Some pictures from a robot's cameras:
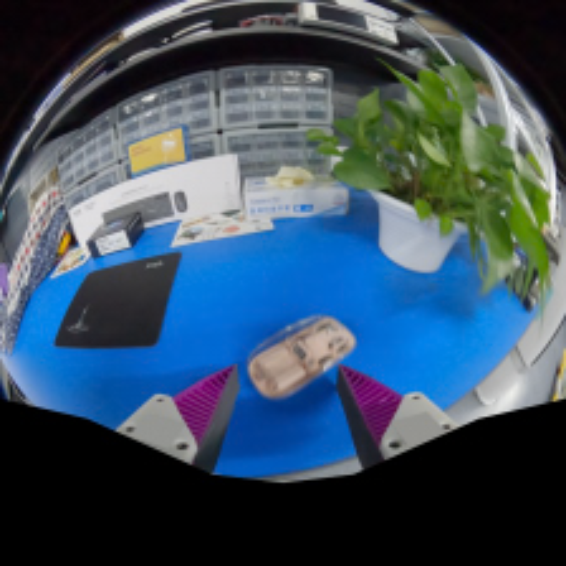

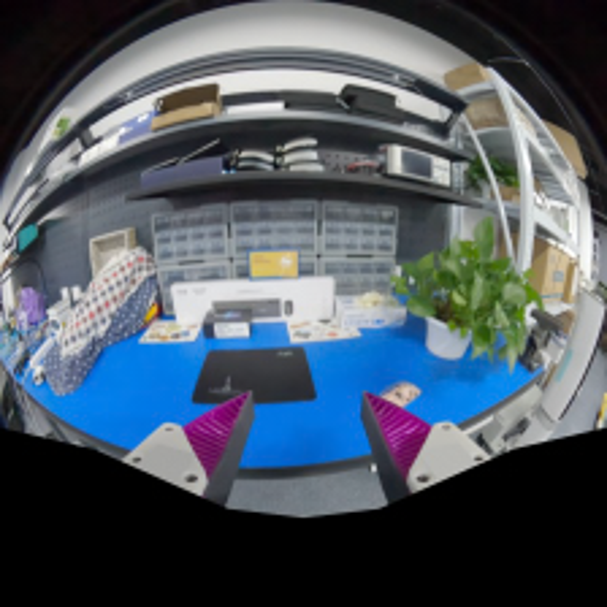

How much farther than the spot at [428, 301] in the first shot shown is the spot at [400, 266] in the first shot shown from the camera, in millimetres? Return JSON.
{"value_mm": 62}
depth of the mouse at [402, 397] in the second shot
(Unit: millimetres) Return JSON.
{"value_mm": 417}
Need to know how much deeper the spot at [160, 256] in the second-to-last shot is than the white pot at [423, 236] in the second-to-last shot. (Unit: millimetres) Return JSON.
{"value_mm": 107}
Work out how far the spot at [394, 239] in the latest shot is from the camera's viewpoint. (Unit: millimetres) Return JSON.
{"value_mm": 799}
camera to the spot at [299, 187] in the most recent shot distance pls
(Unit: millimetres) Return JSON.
{"value_mm": 836}
